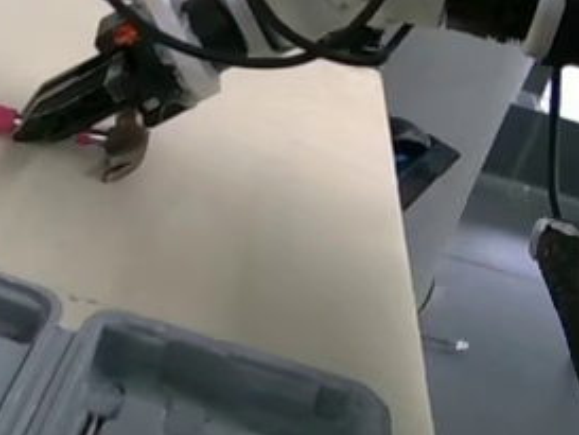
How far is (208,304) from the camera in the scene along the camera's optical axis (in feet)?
1.181

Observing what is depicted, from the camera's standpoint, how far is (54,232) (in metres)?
0.376

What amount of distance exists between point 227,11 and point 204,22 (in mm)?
13

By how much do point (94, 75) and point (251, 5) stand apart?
0.094 meters

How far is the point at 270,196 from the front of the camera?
454 mm

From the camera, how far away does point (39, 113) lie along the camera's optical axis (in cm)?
43.8

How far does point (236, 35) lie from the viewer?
1.353ft

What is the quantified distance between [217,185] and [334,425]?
185 millimetres

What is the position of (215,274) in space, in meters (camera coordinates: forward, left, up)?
(0.380, 0.034, -0.026)

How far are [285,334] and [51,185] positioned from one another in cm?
14.4

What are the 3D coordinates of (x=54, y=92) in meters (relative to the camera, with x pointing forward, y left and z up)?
(0.438, 0.127, 0.068)

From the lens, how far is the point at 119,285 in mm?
353

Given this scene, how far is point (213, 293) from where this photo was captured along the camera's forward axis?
1.205ft

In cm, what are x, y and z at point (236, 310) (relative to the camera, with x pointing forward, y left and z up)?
(36.1, 2.3, -4.0)

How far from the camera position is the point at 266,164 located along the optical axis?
48.8 centimetres

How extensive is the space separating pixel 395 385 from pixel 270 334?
2.11 inches

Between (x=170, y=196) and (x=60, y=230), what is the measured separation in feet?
0.226

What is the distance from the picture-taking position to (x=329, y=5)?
0.395 m
